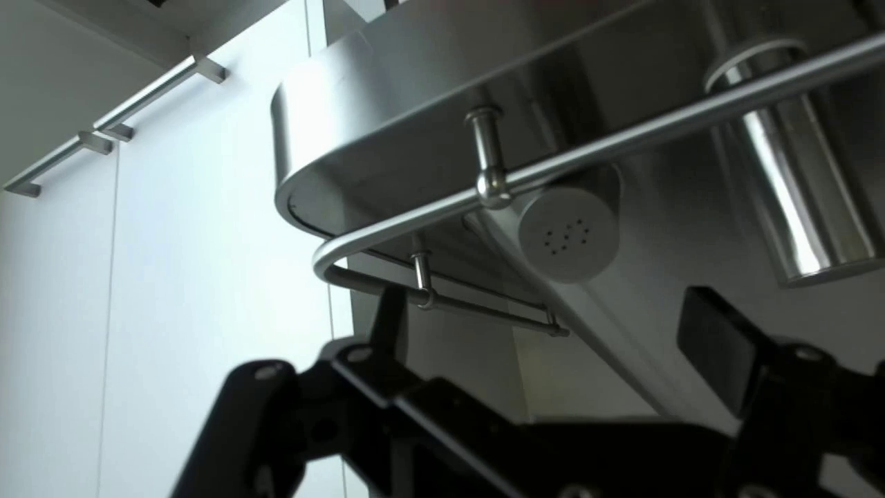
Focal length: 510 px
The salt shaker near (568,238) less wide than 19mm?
no

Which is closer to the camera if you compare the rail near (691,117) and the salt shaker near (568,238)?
the rail

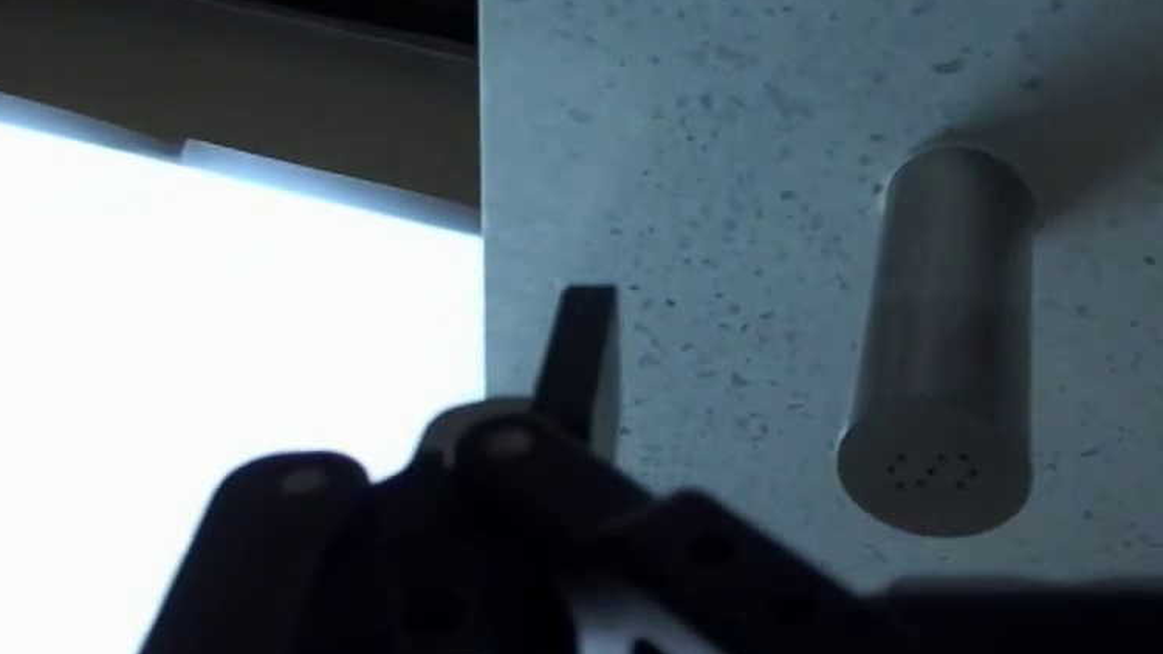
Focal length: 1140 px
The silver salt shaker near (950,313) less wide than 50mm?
yes

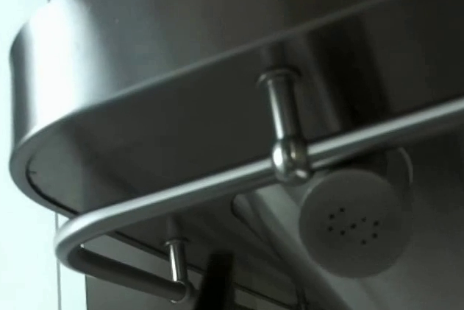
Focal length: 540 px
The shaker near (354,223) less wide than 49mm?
yes

